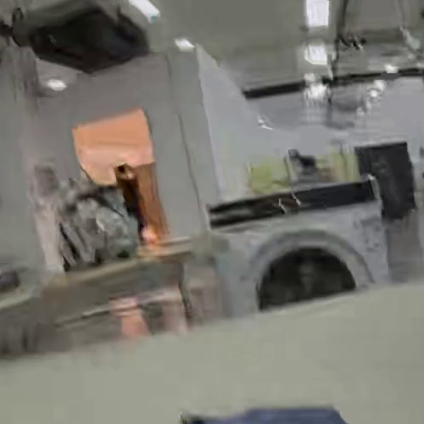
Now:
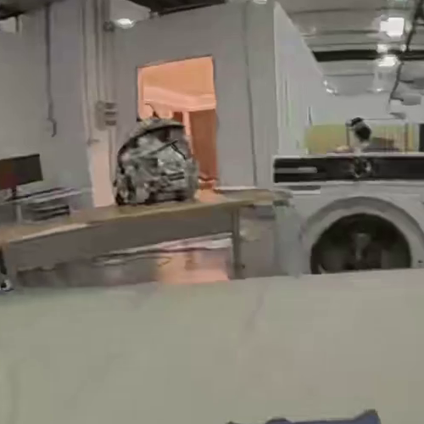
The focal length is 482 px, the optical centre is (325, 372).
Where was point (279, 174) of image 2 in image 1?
[215, 220]
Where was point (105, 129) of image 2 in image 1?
[48, 195]
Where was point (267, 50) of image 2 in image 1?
[195, 96]
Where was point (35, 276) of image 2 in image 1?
out of view
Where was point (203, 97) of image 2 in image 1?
[141, 150]
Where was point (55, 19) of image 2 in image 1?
out of view
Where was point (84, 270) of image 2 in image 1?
[42, 337]
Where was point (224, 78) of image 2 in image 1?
[158, 129]
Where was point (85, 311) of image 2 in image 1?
[45, 379]
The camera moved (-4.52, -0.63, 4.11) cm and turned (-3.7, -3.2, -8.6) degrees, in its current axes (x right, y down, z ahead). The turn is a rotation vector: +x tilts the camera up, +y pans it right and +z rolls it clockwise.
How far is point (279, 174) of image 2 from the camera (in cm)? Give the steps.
In image 1: (215, 220)
Lens distortion: too large to triangulate
Estimated depth ≈ 148.7 cm
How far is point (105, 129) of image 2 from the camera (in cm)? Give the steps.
In image 1: (48, 195)
Lens distortion: too large to triangulate
Estimated depth ≈ 557.0 cm
